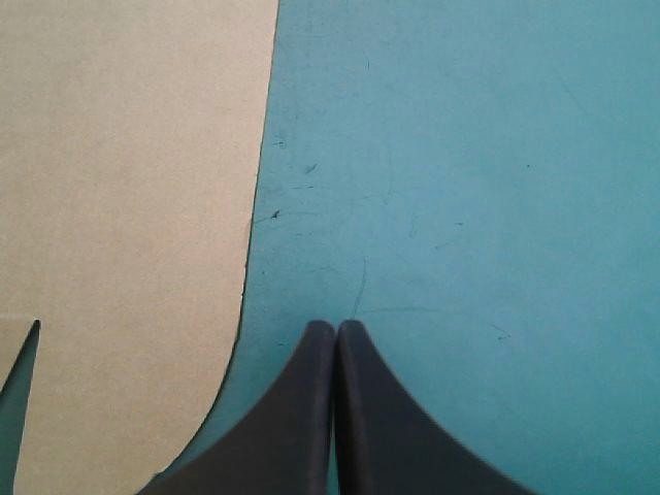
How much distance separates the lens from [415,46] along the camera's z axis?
302 mm

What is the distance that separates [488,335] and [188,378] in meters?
0.156

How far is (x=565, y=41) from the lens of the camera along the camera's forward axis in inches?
12.03

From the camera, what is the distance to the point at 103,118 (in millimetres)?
284

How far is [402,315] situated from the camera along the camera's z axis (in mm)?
270

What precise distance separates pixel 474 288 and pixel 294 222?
103 mm

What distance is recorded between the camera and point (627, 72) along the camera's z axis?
30.3cm

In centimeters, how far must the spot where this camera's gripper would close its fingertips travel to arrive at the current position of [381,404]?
4.0

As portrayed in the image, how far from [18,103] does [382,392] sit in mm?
283

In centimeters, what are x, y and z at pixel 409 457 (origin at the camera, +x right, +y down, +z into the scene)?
(1.1, 3.1, 6.8)

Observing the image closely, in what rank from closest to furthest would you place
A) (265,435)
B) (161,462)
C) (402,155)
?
(265,435) → (161,462) → (402,155)

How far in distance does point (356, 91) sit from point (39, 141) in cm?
17.7

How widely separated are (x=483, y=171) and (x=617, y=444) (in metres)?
0.156

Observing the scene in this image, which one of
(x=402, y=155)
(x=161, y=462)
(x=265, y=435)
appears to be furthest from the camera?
(x=402, y=155)

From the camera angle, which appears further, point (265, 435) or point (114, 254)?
point (114, 254)

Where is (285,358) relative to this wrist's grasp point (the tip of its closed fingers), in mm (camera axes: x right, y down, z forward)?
(-24, 37, 141)

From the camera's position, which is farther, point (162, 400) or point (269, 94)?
point (269, 94)

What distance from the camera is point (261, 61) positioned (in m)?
0.296

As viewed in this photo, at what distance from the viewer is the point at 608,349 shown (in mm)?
270

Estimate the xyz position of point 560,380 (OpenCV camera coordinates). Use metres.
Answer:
(0.120, 0.081, 0.266)

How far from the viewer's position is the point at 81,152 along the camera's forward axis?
28.0 cm

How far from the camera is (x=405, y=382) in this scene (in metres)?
0.263

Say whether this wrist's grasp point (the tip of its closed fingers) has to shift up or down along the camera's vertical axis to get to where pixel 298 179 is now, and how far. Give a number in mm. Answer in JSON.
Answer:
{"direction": "up", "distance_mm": 56}

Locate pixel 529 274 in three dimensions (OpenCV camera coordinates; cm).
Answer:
(10.8, 2.8, 27.7)

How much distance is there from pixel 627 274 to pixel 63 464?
30.4cm

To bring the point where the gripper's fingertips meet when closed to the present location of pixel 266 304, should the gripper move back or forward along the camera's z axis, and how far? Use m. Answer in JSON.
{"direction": "forward", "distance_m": 0.146}

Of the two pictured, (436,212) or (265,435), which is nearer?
(265,435)
